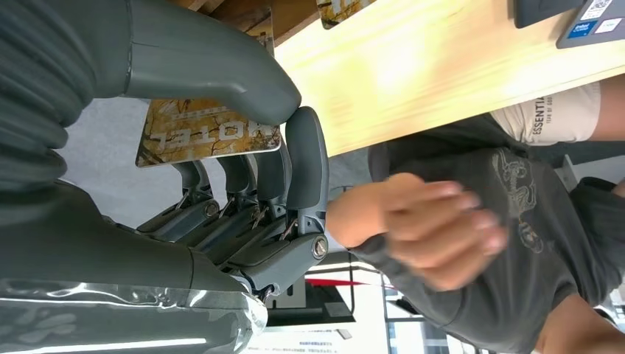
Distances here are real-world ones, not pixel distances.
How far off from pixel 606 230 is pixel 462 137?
1.118 feet

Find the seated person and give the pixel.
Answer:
[472,237]

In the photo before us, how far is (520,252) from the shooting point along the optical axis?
0.540 m

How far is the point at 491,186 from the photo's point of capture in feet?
1.856

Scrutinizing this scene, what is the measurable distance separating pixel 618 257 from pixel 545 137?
0.892 feet

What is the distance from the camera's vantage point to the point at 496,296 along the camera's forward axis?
51.2 centimetres

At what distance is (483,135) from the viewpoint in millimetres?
616

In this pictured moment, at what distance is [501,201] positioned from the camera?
1.835 feet

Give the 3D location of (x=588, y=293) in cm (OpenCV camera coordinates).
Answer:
(51.7, 21.0, 58.7)

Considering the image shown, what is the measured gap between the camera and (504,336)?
1.690 ft

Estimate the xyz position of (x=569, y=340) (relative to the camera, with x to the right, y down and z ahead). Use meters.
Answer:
(0.416, 0.257, 0.507)

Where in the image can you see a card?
(205, 133)

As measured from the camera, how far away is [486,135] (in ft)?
2.023

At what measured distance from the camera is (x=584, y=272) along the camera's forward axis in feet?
1.948
